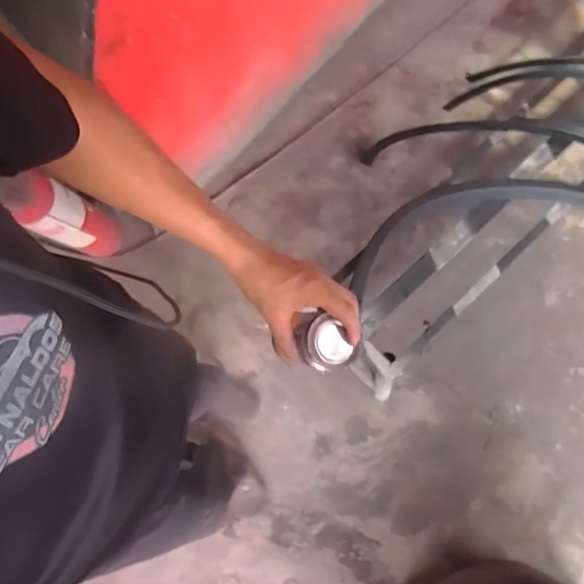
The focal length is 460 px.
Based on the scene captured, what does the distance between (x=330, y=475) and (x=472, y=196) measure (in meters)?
0.84

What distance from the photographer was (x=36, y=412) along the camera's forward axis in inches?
9.37

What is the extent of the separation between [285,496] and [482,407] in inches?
24.55

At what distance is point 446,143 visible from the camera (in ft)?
4.52

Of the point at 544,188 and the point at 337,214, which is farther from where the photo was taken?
the point at 337,214

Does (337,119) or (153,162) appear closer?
(153,162)

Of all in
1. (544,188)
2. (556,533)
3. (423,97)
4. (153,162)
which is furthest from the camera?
(423,97)

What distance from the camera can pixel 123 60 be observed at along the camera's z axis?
3.148 feet

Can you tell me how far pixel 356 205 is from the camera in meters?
1.44

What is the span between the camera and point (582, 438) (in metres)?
1.26

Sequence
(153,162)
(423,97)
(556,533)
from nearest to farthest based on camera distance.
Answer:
(153,162), (556,533), (423,97)

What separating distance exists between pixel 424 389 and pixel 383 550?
47.3 cm

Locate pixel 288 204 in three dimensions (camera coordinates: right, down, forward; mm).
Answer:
(-6, -267, 1452)

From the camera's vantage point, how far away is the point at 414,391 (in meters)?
1.28

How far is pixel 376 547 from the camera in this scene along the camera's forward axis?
1223 mm

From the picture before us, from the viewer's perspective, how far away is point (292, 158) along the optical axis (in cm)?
147.2

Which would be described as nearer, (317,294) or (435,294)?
(317,294)

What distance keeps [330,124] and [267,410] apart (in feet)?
3.02

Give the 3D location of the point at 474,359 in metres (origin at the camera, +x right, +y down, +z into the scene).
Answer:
(0.542, 0.200, 1.300)

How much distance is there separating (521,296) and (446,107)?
617 millimetres

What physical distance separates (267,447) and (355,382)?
12.54 inches

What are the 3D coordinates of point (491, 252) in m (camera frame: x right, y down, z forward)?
(0.626, -0.123, 1.393)

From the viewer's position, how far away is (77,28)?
0.79 meters
